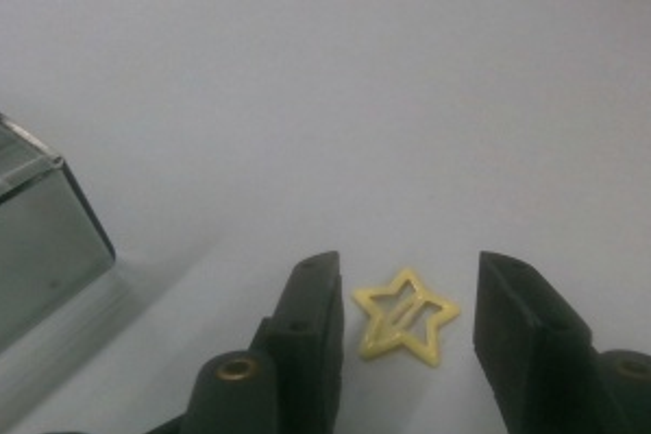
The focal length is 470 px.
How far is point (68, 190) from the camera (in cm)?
10.0
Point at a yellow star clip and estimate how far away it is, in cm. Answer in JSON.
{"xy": [403, 321], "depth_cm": 13.3}
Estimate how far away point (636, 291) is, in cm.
14.6
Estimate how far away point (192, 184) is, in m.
0.155
